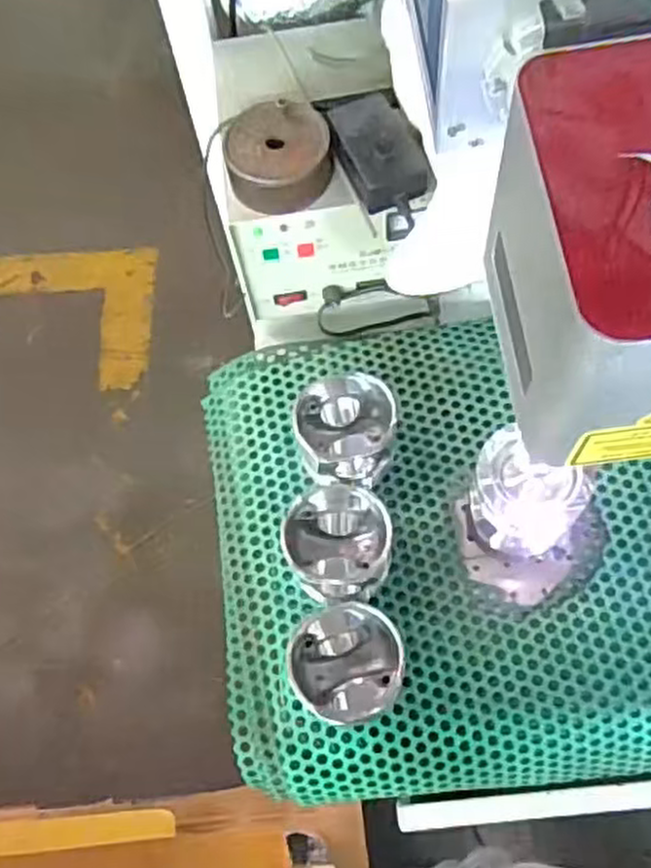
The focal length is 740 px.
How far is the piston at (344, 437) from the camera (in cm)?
60.5
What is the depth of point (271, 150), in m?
0.554
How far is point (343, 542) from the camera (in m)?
0.538
